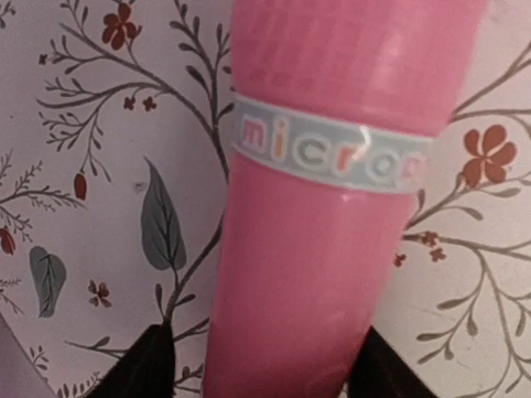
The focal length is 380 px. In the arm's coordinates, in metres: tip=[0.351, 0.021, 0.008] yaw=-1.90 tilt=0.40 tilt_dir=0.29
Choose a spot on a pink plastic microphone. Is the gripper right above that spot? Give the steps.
Pink plastic microphone: pixel (359, 2)
Going straight down, the gripper lands at: (261, 342)
Error right in the image ≈ 0.022 m
Error up in the image ≈ 0.079 m
Image right, in the arm's axes = (cos(yaw), sin(yaw)) = (cos(-1.90), sin(-1.90)) = (-0.323, -0.946)
Image up, in the arm's axes = (-sin(yaw), cos(yaw)) = (0.946, -0.323)
Move = error right * image right + error up * image up = 0.022 * (-0.323, -0.946) + 0.079 * (0.946, -0.323) = (0.068, -0.046) m
New position = tip + move = (0.351, 0.021) + (0.068, -0.046) = (0.419, -0.025) m
Length of the move = sqrt(0.068^2 + (-0.046)^2) = 0.082 m
Lined up (within 0.02 m)? 0.082 >= 0.02, so no
